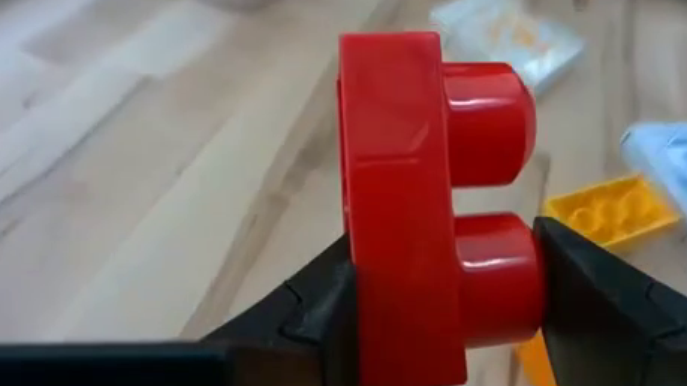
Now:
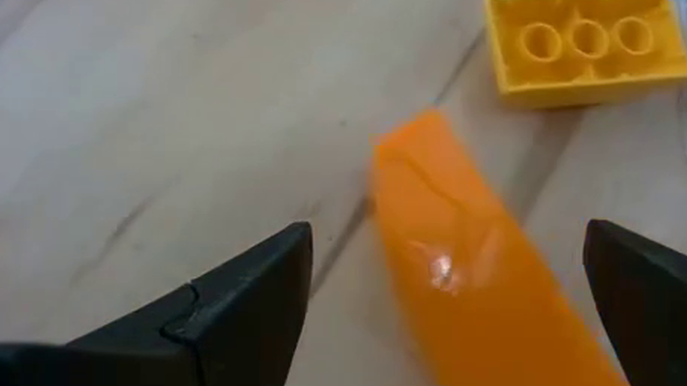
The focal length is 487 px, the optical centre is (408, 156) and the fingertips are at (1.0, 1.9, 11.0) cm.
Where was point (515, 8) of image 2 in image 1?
[563, 203]
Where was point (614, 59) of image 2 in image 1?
[629, 221]
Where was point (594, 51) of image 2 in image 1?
[616, 219]
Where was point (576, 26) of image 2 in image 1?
[600, 206]
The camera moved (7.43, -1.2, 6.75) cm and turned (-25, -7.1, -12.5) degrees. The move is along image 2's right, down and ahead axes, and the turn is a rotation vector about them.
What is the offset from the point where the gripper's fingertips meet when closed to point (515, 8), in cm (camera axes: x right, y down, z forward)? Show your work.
In image 1: (563, 203)
Lens distortion: small
With the camera's turn undone = (563, 203) rotated by (25, 7.1, 12.5) degrees = (650, 26)
Shift in x = 650 - 515 = 135 px
Pixels from centre = 650 - 408 = 242 px
Depth = (focal length * move right - pixels from centre * move ahead) / shift = (487 * 7.43 - 242 * 6.75) / 135 = (3618.41 - 1633.5) / 135 = 1984.91 / 135 = 14.7 cm
Right of the camera = (x - centre x) * depth / focal length = (515 - 408) * 14.7 / 487 = 3.2 cm
Down from the camera = (y - centre y) * depth / focal length = (8 - 156) * 14.7 / 487 = -4.5 cm
From the fingertips = (right, down, depth) - fingertips = (3.2, -4.5, 14.7) - (1.0, 1.9, 11.0) = (2.2, -6.4, 3.7) cm
If I closed now, would that point be between the fingertips? no
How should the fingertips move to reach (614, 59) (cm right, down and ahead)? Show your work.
In image 1: (629, 221)
Lens distortion: small
With the camera's turn undone = (629, 221) rotated by (25, 7.1, 12.5) degrees = (714, 61)
Shift in x = 714 - 614 = 100 px
Pixels from centre = 714 - 408 = 306 px
Depth = (focal length * move right - pixels from centre * move ahead) / shift = (487 * 7.43 - 306 * 6.75) / 100 = (3618.41 - 2065.5) / 100 = 1552.91 / 100 = 15.5 cm
Right of the camera = (x - centre x) * depth / focal length = (614 - 408) * 15.5 / 487 = 6.6 cm
Down from the camera = (y - centre y) * depth / focal length = (59 - 156) * 15.5 / 487 = -3.1 cm
From the fingertips = (right, down, depth) - fingertips = (6.6, -3.1, 15.5) - (1.0, 1.9, 11.0) = (5.6, -5.0, 4.5) cm
If I closed now, would that point be between the fingertips? no
